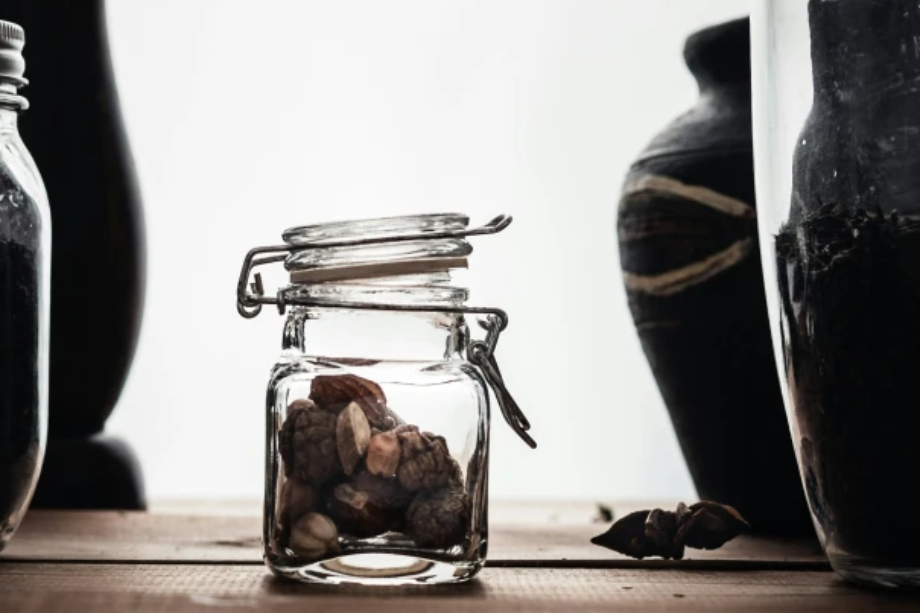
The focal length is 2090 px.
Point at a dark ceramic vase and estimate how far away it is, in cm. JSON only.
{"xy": [709, 292], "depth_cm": 61.6}
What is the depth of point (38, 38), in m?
0.69
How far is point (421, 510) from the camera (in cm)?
50.3
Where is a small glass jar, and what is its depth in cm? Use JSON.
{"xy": [377, 403], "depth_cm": 51.2}
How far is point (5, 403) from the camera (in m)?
0.53
